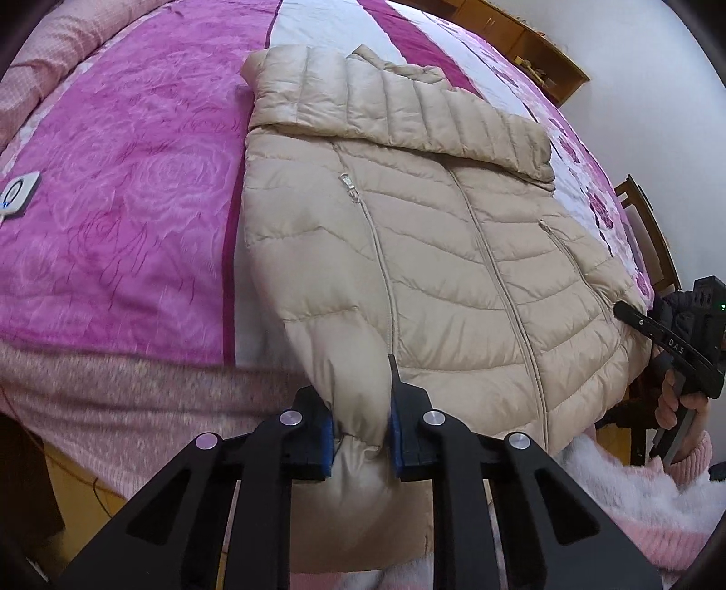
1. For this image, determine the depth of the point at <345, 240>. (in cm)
15.7 cm.
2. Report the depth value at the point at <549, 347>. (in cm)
18.2 cm.
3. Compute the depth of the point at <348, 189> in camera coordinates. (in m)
0.195 m.
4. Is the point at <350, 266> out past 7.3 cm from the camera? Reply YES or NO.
YES.
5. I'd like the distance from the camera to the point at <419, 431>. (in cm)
7.9 cm.
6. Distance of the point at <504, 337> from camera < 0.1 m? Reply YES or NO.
NO.
